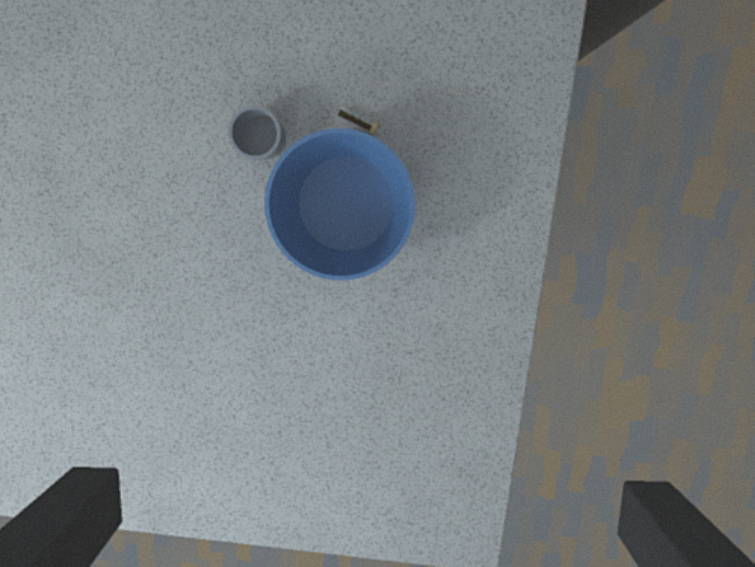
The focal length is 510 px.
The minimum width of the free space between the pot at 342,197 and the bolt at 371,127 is 11 mm.
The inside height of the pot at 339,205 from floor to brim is 52 mm.
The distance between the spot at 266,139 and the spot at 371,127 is 91 mm.
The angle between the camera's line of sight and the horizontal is 79 degrees.
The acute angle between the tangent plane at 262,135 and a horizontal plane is 0 degrees.
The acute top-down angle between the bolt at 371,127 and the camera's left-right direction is 26 degrees.
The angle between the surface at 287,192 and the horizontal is 71 degrees.
